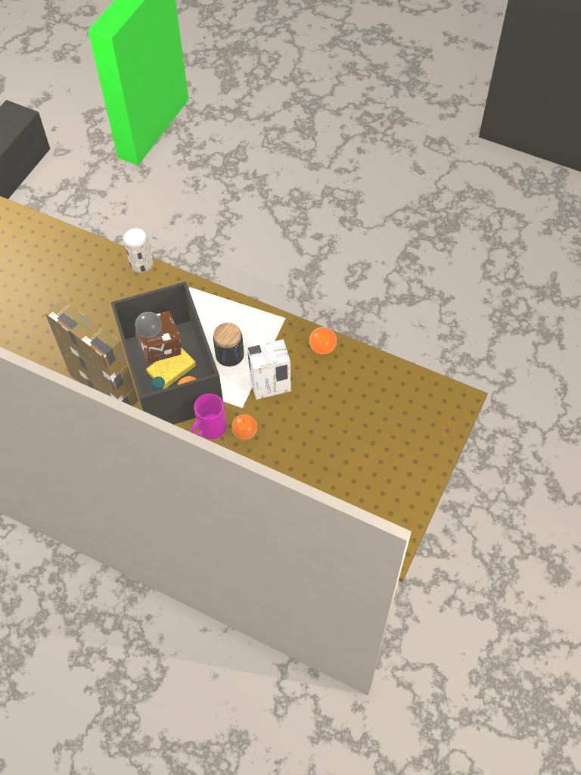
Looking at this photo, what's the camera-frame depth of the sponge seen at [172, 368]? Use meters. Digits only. 2.52
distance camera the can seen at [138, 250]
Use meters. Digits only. 2.63
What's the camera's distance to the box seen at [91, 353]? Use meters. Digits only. 2.28
